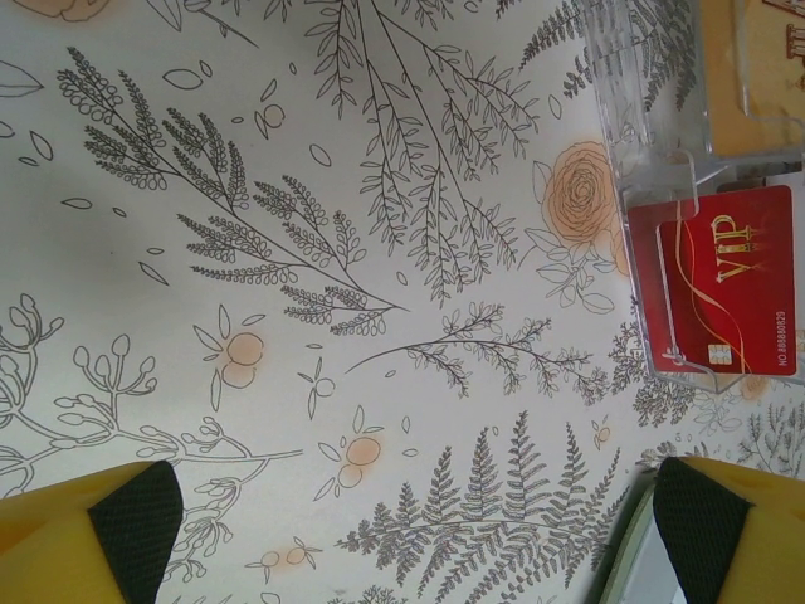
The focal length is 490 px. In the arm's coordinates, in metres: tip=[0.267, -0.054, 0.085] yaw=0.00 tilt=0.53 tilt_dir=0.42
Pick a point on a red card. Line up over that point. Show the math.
Red card: pixel (725, 261)
Where the gripper would land: (305, 364)
Offset right in the picture ≈ 0.161 m
Offset up in the picture ≈ 0.023 m
Picture right, in the arm's axes = (cos(yaw), sin(yaw)) = (cos(0.00), sin(0.00)) = (1.000, 0.000)
Picture up, in the arm's axes = (-sin(yaw), cos(yaw)) = (0.000, 1.000)
Move = offset right × picture right + offset up × picture up = 0.161 × (1.000, 0.000) + 0.023 × (0.000, 1.000) = (0.161, 0.023) m
Target = tip + move = (0.267, -0.054) + (0.161, 0.023) = (0.428, -0.031) m
Length of the move = √(0.161² + 0.023²) = 0.163 m
Lined up before moving (within 0.02 m)? 0.163 ≥ 0.02, so no
